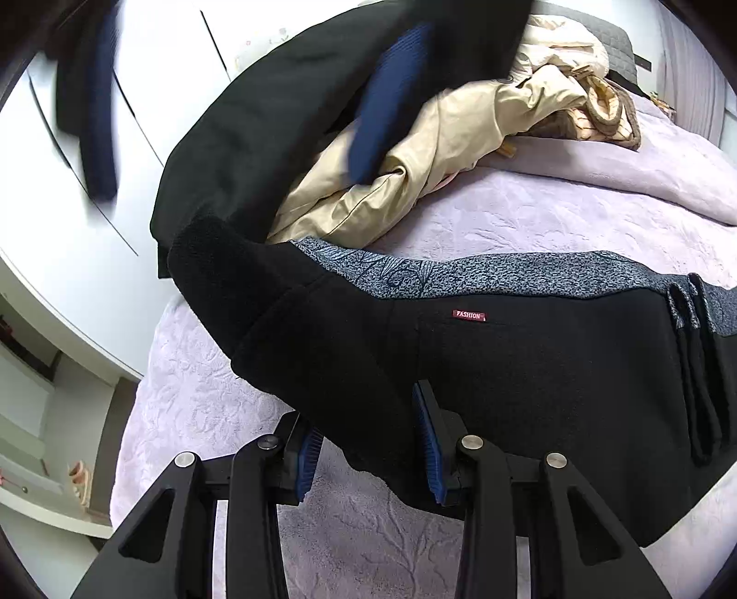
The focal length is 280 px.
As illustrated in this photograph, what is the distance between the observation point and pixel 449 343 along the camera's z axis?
173 millimetres

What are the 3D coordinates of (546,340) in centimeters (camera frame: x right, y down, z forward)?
(11.5, 1.6, 16.0)

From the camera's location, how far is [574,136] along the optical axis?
0.269 m

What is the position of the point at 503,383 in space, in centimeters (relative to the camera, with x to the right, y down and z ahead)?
(7.8, 3.9, 15.0)

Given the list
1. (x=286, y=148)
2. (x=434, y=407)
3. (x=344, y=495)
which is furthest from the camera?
(x=286, y=148)

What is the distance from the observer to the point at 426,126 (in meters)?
0.197

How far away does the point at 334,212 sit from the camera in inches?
8.94

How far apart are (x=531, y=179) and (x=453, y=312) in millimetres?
194

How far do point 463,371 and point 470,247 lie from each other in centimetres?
11.2

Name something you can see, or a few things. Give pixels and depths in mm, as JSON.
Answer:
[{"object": "heaped black garment", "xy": [258, 115], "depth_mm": 180}, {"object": "lilac plush bed cover", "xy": [553, 217], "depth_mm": 210}, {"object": "lilac textured bedspread", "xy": [530, 217], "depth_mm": 216}, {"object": "beige padded jacket", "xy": [442, 152], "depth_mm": 210}]

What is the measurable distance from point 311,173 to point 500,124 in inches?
7.70

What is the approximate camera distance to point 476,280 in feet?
0.643

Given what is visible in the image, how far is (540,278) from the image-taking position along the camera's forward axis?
0.185m

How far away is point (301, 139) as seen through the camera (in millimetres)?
188

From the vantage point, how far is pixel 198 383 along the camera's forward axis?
0.205 meters

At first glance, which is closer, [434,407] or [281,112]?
[434,407]

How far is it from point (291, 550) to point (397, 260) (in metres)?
0.215

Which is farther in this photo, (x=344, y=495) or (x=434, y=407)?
(x=344, y=495)
